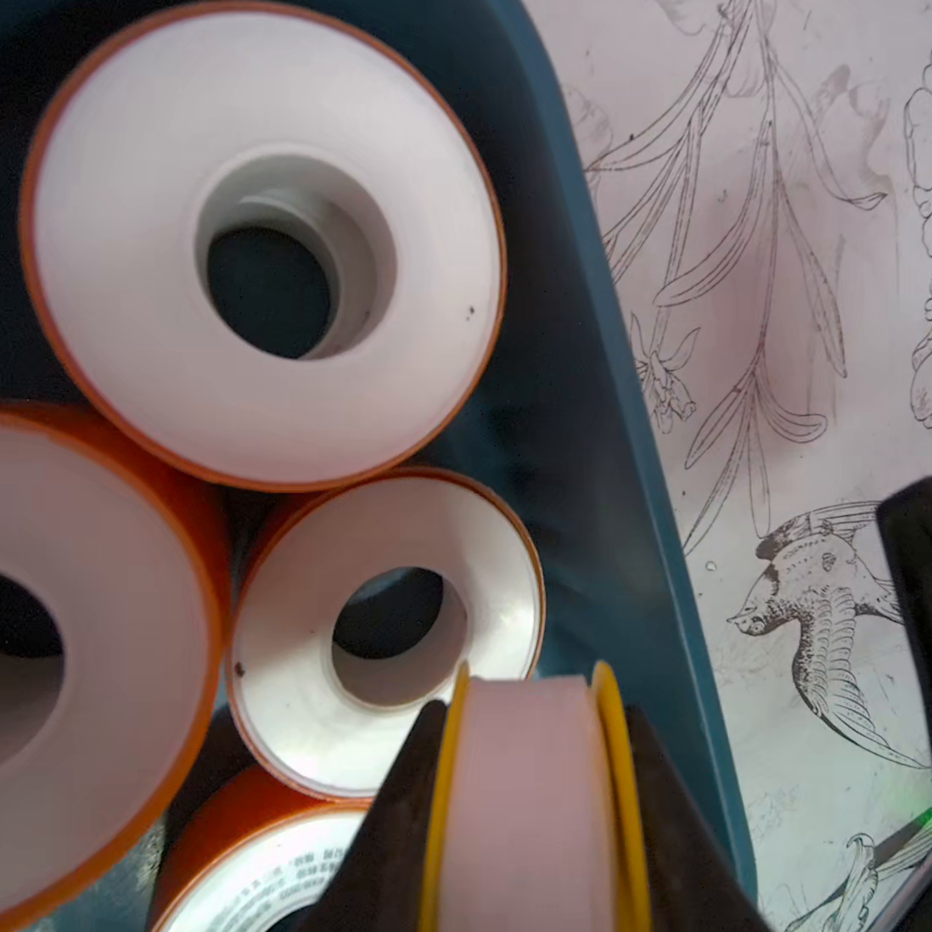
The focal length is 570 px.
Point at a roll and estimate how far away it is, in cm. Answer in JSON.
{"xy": [242, 113], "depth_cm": 8.5}
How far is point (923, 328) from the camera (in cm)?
24.1
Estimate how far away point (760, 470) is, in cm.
20.8
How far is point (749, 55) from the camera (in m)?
0.19
